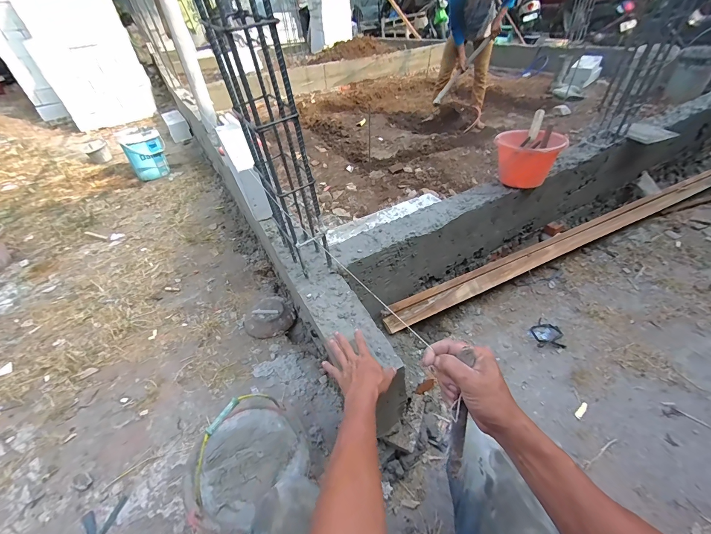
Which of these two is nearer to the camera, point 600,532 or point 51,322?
point 600,532

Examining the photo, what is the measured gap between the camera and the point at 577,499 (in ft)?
1.072

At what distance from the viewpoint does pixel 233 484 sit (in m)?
0.675

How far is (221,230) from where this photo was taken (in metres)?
1.821

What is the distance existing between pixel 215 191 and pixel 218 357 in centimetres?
141.7

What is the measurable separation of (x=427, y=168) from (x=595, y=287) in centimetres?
110.9

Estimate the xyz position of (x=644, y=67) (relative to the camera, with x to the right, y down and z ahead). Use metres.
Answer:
(1.074, -0.742, 1.156)

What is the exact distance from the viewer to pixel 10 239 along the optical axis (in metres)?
1.896

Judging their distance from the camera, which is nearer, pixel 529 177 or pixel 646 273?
pixel 529 177

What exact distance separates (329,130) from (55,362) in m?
2.145

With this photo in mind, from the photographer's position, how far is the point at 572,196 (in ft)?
4.585

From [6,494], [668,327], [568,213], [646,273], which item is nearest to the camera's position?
[6,494]

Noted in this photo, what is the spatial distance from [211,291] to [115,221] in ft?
3.554

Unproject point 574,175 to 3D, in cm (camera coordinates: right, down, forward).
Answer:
(91.1, -37.9, 129.2)

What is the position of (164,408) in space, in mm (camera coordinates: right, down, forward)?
(-623, 462, 1014)

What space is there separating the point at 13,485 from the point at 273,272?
1.015 m

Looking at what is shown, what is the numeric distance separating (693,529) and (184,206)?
8.258 feet

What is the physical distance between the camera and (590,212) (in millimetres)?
1588

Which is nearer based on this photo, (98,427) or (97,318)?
(98,427)

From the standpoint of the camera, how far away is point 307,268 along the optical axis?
906 millimetres

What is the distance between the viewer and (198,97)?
179.5cm

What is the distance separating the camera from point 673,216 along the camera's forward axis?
1.567 metres

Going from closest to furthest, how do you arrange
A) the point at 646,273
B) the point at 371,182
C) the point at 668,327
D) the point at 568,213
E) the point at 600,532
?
the point at 600,532
the point at 668,327
the point at 646,273
the point at 568,213
the point at 371,182
